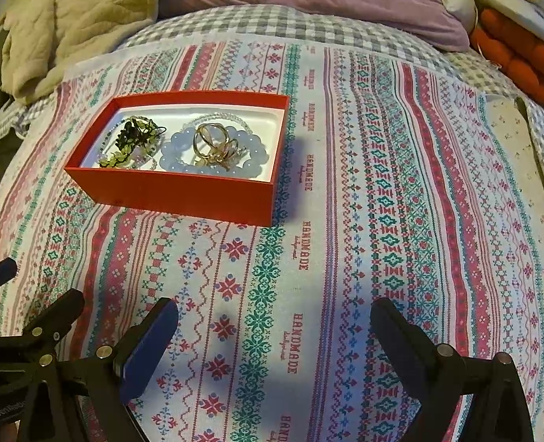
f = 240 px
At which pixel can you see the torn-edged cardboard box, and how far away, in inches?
This image doesn't seem to have a torn-edged cardboard box in it.
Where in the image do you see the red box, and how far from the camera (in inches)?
173,195, 6.2 in
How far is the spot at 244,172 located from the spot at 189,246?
It's about 2.6 in.
